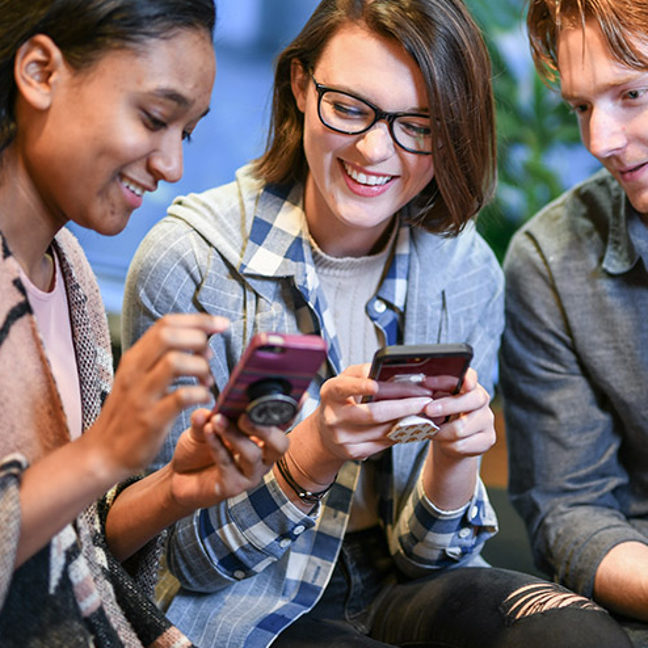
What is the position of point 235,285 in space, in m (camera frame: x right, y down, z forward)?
(-0.12, -0.05, 1.68)

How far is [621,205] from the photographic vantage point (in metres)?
1.91

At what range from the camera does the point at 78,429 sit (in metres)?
1.41

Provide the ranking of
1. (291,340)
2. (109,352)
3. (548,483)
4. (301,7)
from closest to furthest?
1. (291,340)
2. (109,352)
3. (548,483)
4. (301,7)

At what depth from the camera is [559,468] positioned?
1.88 metres

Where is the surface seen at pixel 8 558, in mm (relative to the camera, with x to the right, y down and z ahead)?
(-288, 213, 1104)

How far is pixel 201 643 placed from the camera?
1.59 meters

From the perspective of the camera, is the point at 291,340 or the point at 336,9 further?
the point at 336,9

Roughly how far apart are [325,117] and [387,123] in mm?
86

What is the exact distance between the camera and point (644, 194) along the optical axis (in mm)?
1779

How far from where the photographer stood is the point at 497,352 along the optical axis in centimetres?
200

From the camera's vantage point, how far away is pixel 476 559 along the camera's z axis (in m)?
1.83

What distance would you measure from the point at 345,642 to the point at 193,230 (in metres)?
0.60

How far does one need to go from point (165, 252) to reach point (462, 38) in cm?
50

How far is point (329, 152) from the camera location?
1646 millimetres

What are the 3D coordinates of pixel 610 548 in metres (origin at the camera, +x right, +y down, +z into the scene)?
(0.42, 0.33, 1.76)

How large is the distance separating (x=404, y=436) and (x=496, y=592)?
0.97 feet

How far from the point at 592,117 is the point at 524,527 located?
1053 millimetres

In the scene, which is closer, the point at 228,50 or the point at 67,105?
the point at 67,105

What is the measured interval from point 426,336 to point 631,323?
1.14 ft

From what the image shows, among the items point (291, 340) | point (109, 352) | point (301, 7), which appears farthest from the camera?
point (301, 7)

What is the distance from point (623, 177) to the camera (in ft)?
5.90

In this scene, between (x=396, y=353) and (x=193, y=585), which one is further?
(x=193, y=585)
